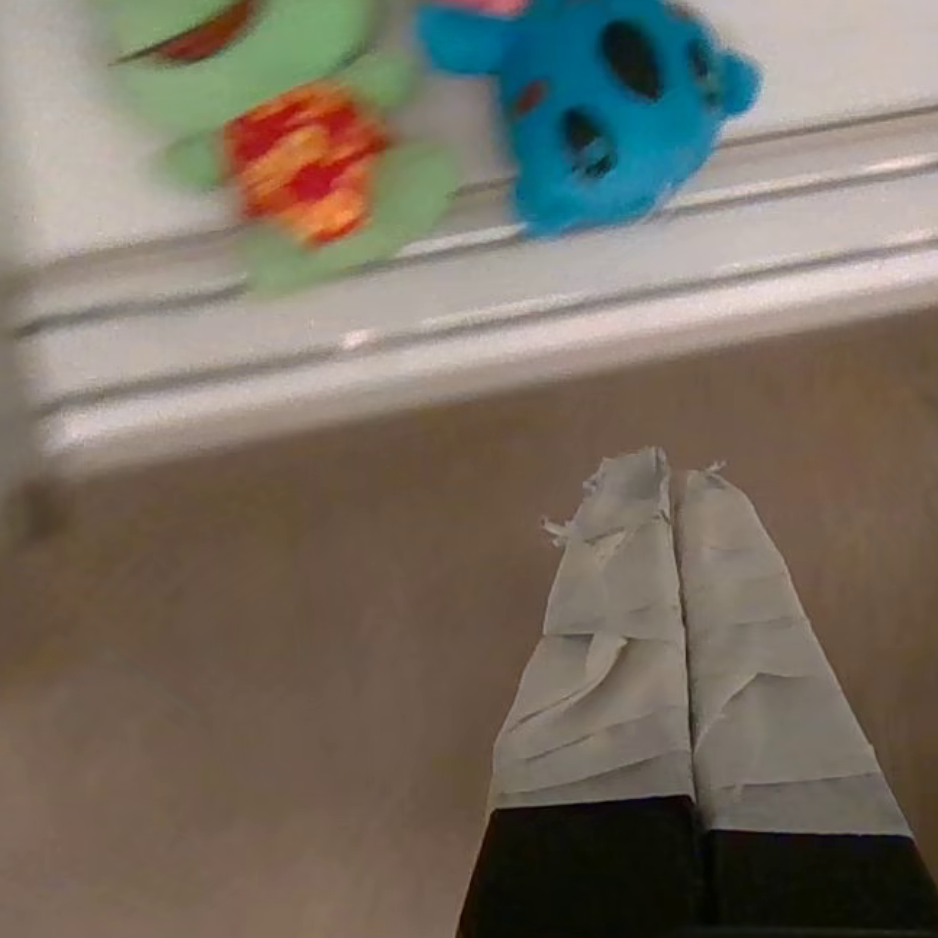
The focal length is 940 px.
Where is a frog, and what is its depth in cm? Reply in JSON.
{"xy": [252, 70], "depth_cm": 40.7}
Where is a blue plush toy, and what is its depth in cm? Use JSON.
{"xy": [625, 89], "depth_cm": 41.0}
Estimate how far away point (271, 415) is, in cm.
51.9
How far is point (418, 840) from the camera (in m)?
0.593
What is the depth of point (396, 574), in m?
0.582
